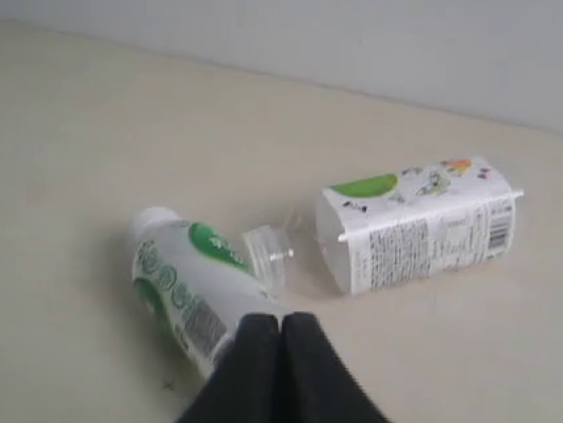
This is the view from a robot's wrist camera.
the surface at (511, 394) camera distance	35.9 cm.
closer: the surface at (42, 62) or the surface at (339, 195)	The surface at (339, 195).
the surface at (404, 263) camera depth	40.8 cm.
depth to the surface at (257, 89)	69.7 cm.
